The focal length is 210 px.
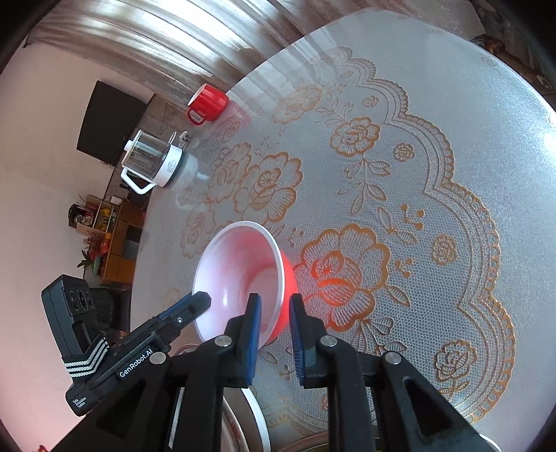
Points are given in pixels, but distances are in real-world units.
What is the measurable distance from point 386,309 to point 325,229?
86 mm

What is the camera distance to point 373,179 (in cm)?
16.3

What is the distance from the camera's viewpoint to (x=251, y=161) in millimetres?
292

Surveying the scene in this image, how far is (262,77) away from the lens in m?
0.393

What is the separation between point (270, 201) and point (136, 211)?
9.790 ft

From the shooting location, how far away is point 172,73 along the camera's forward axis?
1116 mm

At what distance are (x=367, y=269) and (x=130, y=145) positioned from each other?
62.5 cm

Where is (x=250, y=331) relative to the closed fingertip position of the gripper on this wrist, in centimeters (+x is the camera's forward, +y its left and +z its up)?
(-4.6, 1.0, 0.0)

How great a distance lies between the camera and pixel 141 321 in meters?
0.429

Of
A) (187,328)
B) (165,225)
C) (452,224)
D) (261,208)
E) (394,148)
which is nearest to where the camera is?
(452,224)

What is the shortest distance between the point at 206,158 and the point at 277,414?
1.495 ft

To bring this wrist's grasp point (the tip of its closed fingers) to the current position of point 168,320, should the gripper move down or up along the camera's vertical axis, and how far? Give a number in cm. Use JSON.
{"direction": "down", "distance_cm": 2.8}

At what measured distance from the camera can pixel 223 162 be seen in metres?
0.350

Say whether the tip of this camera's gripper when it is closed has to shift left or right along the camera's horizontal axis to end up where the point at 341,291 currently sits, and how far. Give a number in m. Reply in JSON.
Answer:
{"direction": "right", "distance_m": 0.052}

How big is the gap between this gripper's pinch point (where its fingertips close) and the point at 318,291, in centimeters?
5.4

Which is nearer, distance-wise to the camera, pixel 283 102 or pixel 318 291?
pixel 318 291

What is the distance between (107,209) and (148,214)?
2.800 metres

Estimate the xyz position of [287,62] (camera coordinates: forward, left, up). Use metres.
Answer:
(0.346, -0.032, 0.400)

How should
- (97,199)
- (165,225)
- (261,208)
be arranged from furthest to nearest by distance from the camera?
1. (97,199)
2. (165,225)
3. (261,208)

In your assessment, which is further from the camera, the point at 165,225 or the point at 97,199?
the point at 97,199

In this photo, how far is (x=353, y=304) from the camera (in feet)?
0.480

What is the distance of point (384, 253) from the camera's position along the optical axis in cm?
14.2

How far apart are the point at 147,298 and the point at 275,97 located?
1.648 ft

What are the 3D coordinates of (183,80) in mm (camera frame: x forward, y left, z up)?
(1201, 698, 1269)

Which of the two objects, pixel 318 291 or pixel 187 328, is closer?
pixel 318 291

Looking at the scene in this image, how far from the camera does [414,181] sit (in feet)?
0.450

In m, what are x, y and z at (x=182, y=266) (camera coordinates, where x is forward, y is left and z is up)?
(0.339, 0.153, -0.040)
